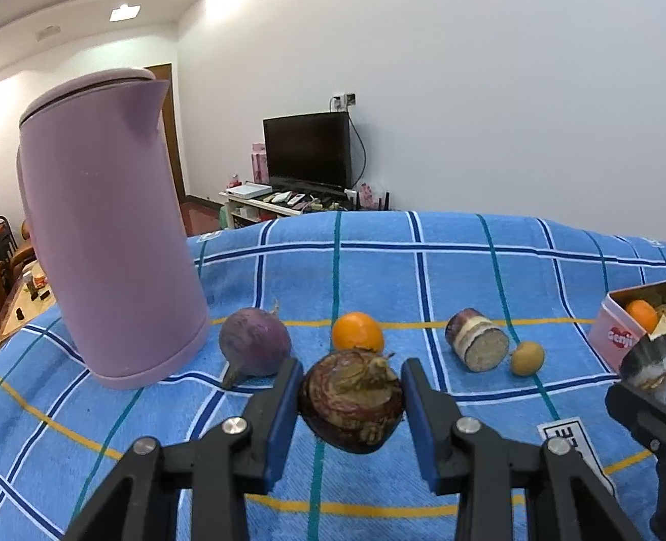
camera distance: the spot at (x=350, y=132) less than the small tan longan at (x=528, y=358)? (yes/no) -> No
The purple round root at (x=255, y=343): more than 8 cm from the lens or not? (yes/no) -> Yes
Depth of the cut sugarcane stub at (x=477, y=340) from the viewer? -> Approximately 19.2 cm
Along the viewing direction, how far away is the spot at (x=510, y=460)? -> Approximately 6.1 cm
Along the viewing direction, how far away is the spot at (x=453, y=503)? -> Approximately 11.7 cm
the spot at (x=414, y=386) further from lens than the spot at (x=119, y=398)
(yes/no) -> No
